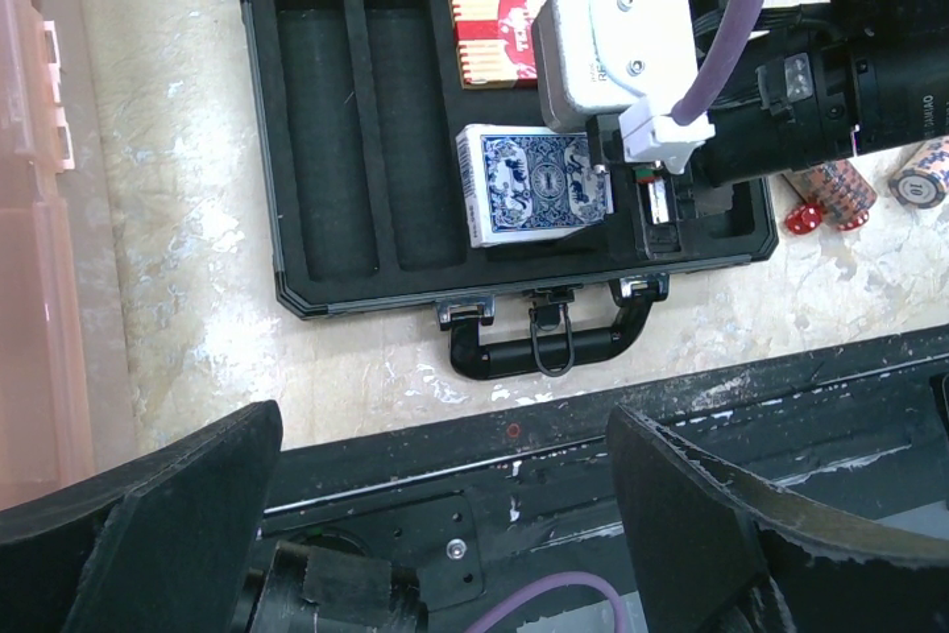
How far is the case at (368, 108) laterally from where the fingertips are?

Left by 5.3 centimeters.

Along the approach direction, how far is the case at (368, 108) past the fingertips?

Approximately 23.4 centimeters.

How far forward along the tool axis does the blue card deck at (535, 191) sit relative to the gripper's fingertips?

Approximately 19.0 centimeters.

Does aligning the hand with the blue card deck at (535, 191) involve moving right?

Yes.

